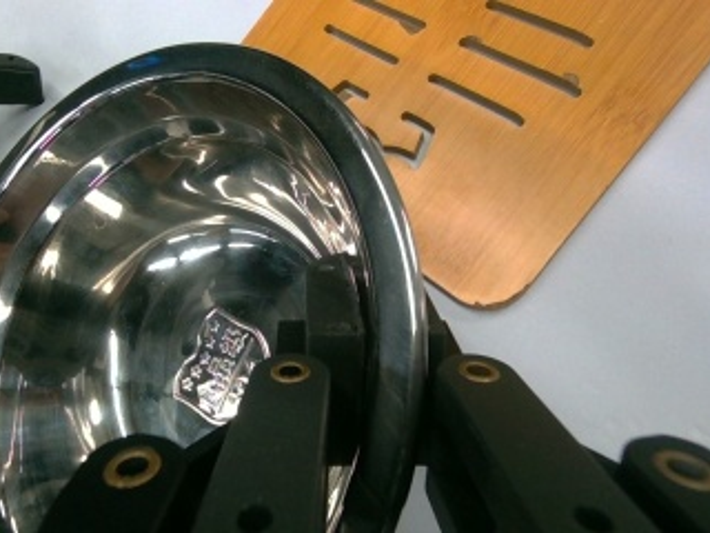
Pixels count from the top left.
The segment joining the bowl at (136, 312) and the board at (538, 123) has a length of 0.133 m.
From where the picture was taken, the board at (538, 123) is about 0.145 m away.
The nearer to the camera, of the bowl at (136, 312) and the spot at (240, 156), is the spot at (240, 156).
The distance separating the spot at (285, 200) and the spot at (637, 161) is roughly 0.097 m.
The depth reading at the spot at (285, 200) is 0.118 m.
